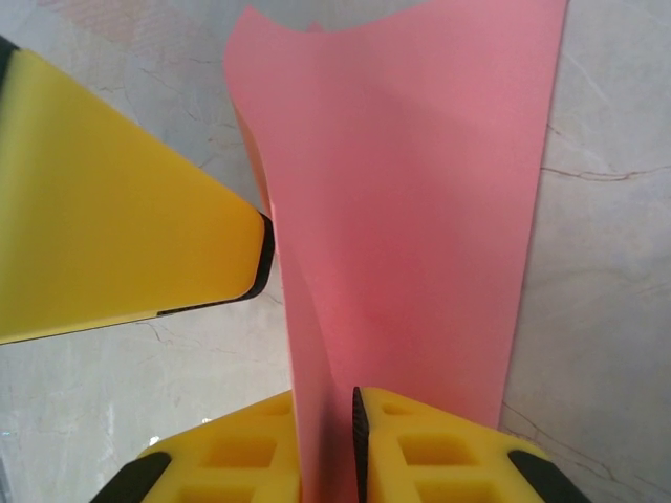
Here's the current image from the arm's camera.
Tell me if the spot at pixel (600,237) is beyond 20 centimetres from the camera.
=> No.
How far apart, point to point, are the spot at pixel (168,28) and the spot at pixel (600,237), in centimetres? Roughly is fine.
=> 20
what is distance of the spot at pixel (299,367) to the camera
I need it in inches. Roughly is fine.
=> 5
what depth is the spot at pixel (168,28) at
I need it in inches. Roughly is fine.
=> 8
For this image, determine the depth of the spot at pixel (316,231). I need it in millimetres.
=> 122
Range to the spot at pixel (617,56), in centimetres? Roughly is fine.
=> 8
